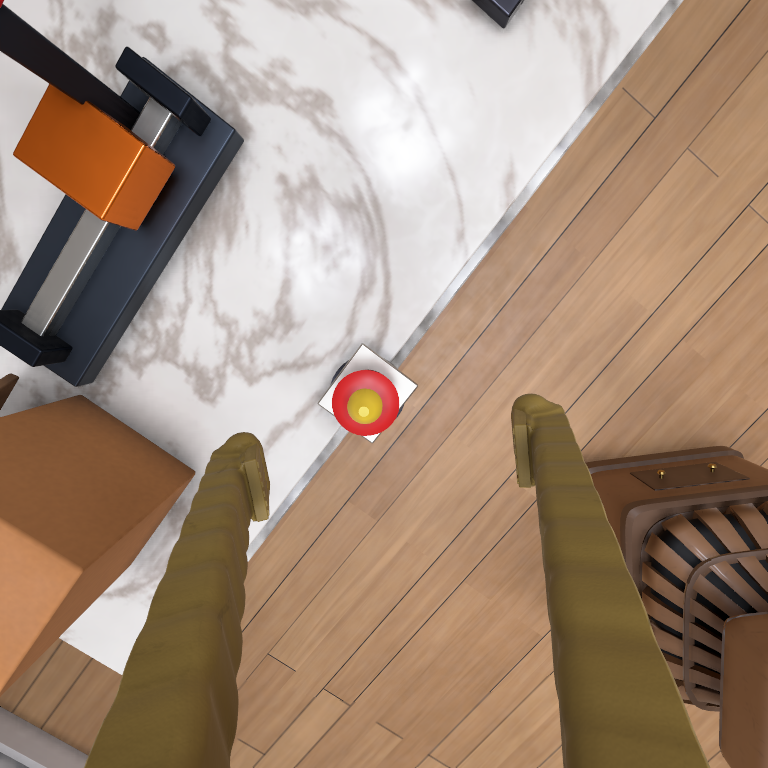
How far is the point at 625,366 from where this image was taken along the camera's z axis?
127.9 centimetres

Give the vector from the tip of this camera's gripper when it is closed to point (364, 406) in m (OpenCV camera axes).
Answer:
(-0.017, -0.019, 0.068)

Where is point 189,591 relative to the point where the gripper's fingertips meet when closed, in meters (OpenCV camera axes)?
(-0.053, 0.017, -0.129)

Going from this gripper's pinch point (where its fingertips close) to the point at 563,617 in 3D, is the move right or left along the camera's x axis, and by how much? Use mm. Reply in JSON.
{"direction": "right", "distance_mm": 34}

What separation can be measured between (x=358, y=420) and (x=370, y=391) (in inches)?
0.98

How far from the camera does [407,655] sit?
149.6 cm

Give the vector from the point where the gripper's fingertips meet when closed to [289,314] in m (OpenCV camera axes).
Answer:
(-0.088, -0.099, 0.126)

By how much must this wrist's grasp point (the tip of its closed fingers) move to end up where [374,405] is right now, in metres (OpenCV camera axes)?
(-0.010, -0.019, 0.075)

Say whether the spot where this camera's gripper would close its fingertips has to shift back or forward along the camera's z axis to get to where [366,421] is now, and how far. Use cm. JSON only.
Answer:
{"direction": "forward", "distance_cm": 8.0}

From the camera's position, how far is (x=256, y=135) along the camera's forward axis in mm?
329

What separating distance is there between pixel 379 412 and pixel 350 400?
2.5cm

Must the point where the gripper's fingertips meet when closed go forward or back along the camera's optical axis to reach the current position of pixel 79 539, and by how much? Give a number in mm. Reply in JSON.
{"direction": "forward", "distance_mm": 24}

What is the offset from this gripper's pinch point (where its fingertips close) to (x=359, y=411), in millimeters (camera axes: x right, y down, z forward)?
(-21, -15, 69)

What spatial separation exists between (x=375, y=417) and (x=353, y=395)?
2.5 cm

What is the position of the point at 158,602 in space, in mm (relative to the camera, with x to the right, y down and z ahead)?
(-57, 55, 99)

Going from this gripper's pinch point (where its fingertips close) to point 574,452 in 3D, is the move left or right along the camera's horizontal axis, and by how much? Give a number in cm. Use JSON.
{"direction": "right", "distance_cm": 7.1}

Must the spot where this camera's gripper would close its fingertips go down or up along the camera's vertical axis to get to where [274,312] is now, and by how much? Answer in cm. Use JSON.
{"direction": "up", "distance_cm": 10.1}

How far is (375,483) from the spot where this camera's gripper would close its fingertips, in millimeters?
1174

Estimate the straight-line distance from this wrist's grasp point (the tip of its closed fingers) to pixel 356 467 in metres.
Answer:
1.15

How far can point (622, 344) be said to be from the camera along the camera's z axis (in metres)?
1.27
